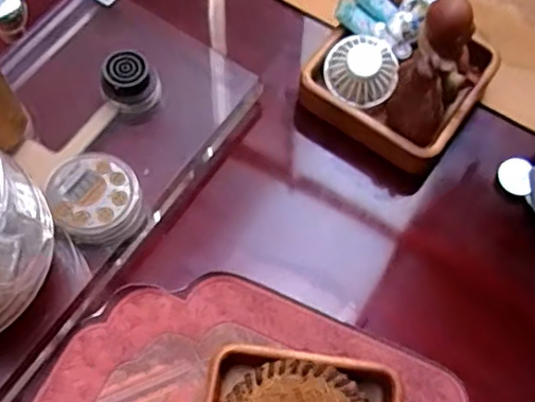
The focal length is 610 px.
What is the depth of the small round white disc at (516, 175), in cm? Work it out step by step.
Endpoints: (514, 157), (514, 197)
Physical size ≈ 3.7 cm
Size in the image = 197 − 157 = 40 px
Distance from the camera = focal length × physical size ÷ size in the image = 610 × 3.7 ÷ 40 = 56.4 cm
